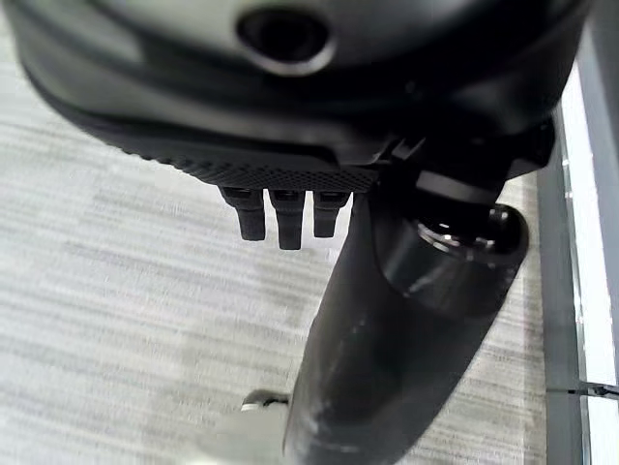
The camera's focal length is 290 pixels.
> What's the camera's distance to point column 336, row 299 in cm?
Roughly 8.2 centimetres
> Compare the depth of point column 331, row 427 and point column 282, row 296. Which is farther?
Point column 282, row 296
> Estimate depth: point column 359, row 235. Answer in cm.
Roughly 7.3 centimetres
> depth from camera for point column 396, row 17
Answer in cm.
Roughly 4.4 centimetres
